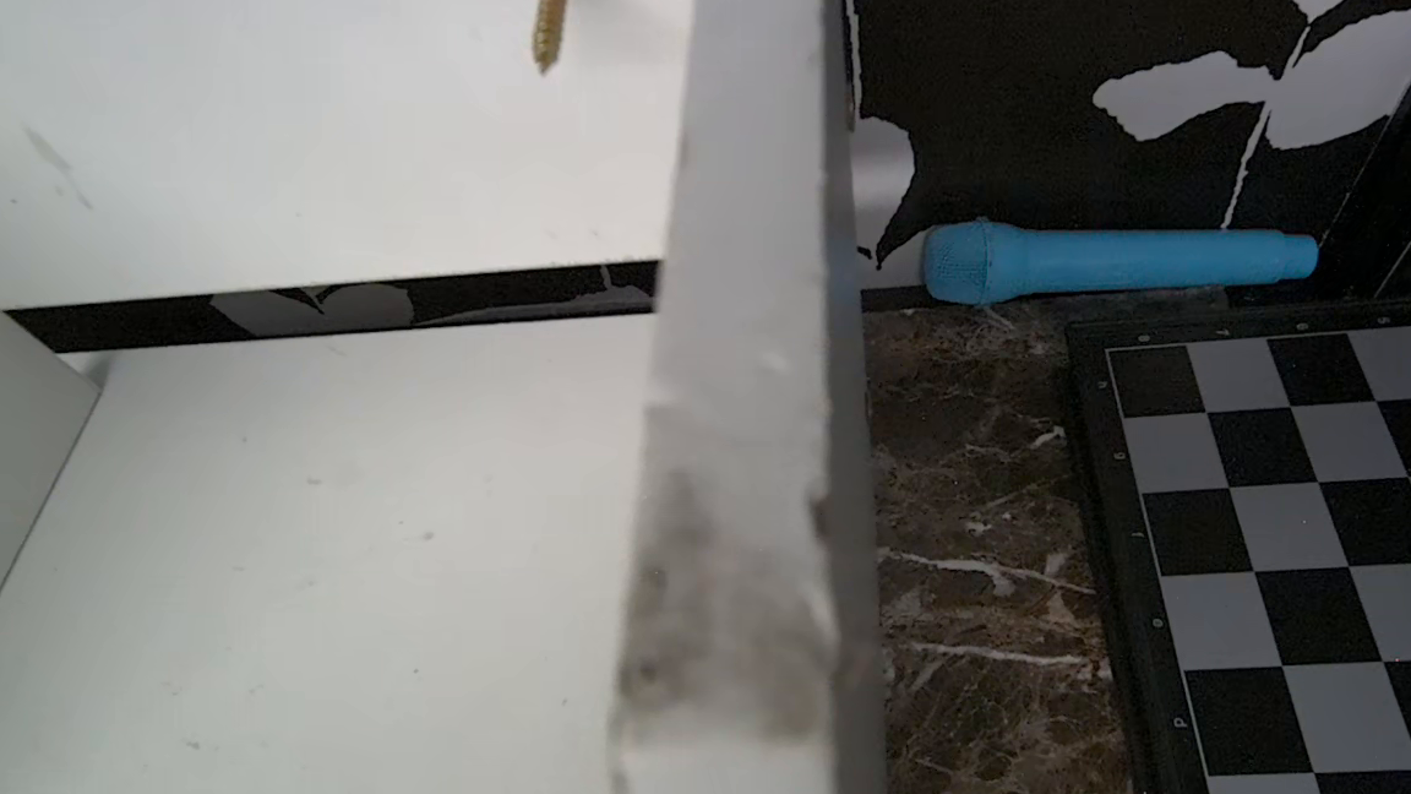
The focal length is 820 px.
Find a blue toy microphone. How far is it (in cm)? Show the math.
Location: (981, 261)
Endpoints: (922, 265), (1313, 239)
Apparent size = √((1313 − 922)² + (265 − 239)²) = 392 px
True size ≈ 23.2 cm
Distance = focal length × true size ÷ apparent size = 820 × 23.2 ÷ 392 = 48.5 cm
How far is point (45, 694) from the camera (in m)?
0.169
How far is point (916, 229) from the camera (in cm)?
49.4
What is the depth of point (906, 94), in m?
0.422
